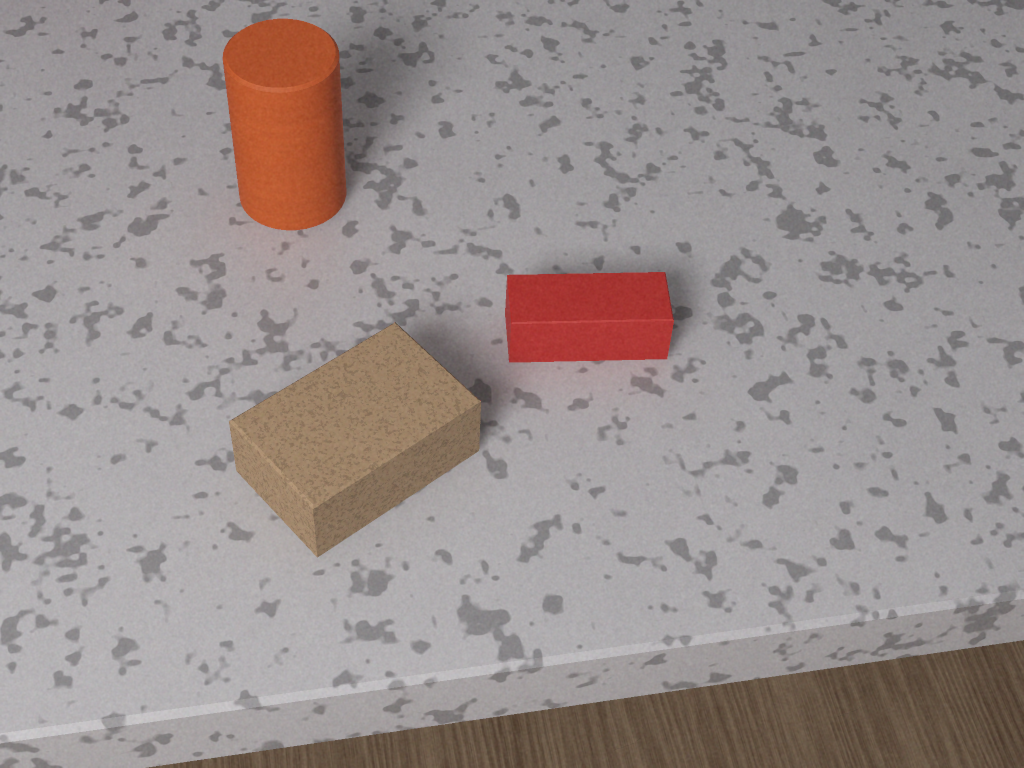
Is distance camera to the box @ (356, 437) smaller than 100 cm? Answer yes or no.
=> yes
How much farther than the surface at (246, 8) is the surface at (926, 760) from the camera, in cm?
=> 55.4
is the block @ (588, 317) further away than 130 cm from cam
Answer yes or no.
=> no
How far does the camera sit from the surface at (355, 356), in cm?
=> 49.9
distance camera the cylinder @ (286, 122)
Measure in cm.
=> 53.1
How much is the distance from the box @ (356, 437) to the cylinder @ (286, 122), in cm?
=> 11.9
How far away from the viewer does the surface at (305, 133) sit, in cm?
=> 53.7
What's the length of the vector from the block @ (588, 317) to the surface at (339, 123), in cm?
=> 11.1
